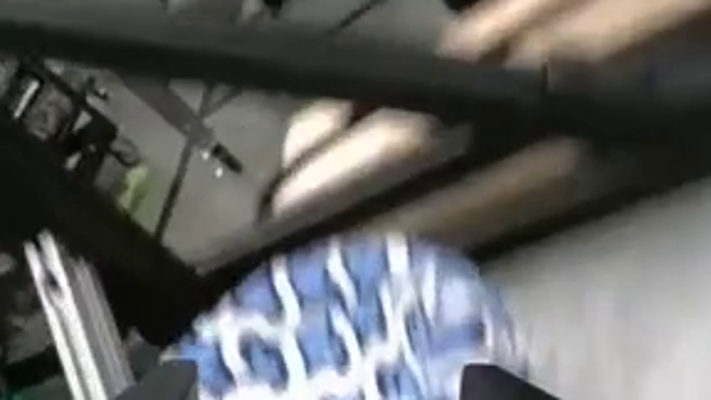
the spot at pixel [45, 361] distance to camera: 48.9 centimeters
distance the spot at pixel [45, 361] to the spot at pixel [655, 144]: 38.3 centimeters
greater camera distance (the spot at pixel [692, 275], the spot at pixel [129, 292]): The spot at pixel [129, 292]
